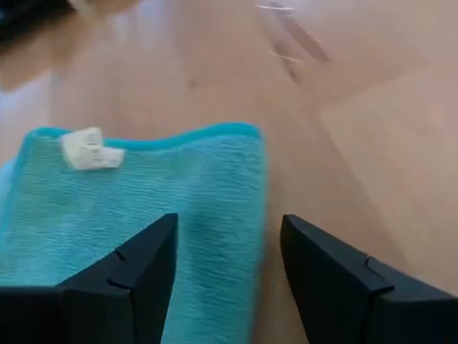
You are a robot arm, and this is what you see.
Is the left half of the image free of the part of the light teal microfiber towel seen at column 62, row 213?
no
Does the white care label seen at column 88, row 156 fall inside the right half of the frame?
no
